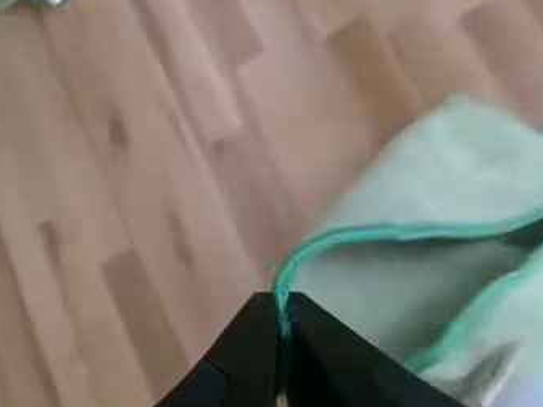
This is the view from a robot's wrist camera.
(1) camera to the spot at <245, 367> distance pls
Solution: ~71 mm
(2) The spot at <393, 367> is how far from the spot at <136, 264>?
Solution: ~407 mm
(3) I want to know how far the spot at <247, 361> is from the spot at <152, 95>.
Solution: ~429 mm
